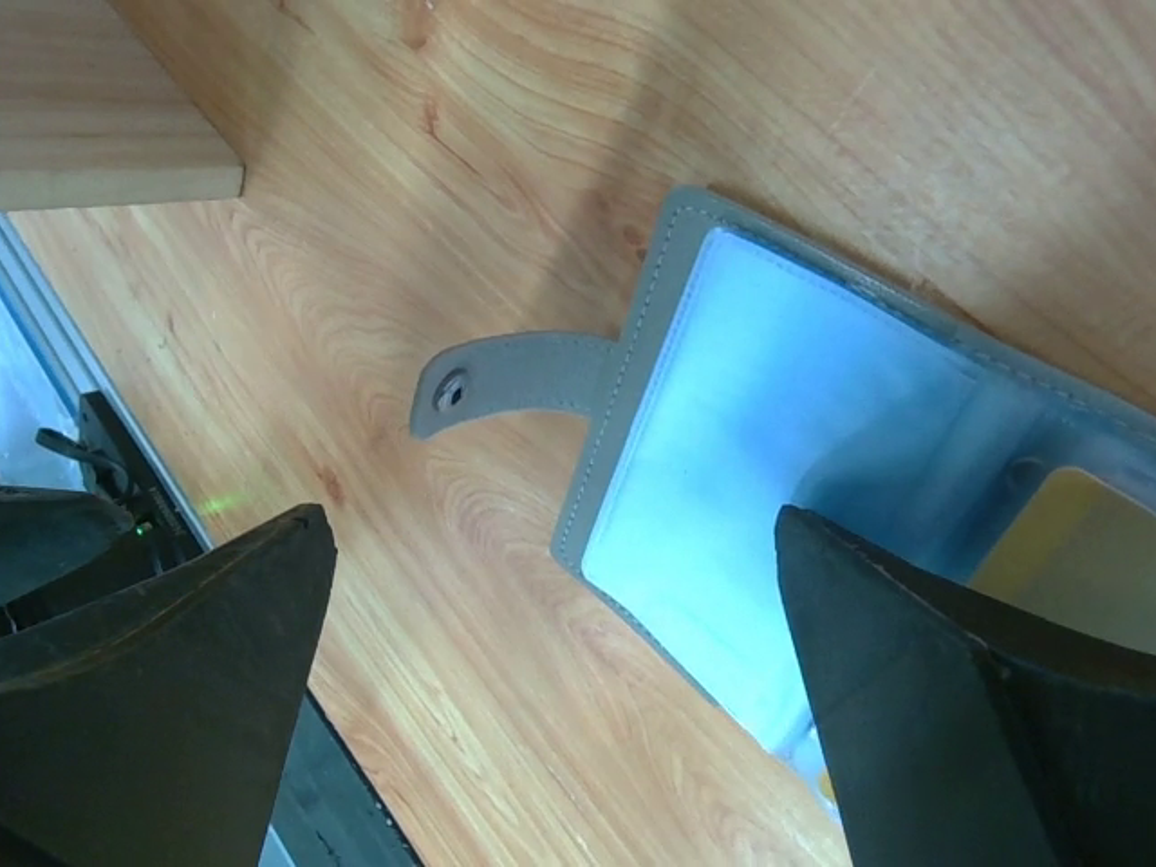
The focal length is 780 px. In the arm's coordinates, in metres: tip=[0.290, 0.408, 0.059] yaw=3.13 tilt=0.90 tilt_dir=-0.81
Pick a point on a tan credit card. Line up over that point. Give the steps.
Tan credit card: at (1131, 575)
Where the gripper would land: (631, 479)
Gap right in the picture ≈ 0.091 m
Gap up in the picture ≈ 0.007 m (measured in the arm's xy plane; from this camera angle, the point appears below the landing spot)
Picture right, in the arm's axes = (cos(yaw), sin(yaw)) = (cos(3.13), sin(3.13)) = (-1.000, 0.012)
Picture up, in the arm's axes = (-sin(yaw), cos(yaw)) = (-0.012, -1.000)
Move = gap right · picture right + gap up · picture up = 0.091 · (-1.000, 0.012) + 0.007 · (-0.012, -1.000) = (-0.091, -0.006) m
New position = tip + move = (0.290, 0.408) + (-0.091, -0.006) = (0.199, 0.402) m
Length of the move = √((-0.091)² + (-0.006)²) = 0.091 m
Lined up before moving (within 0.02 m)? 0.091 ≥ 0.02, so no
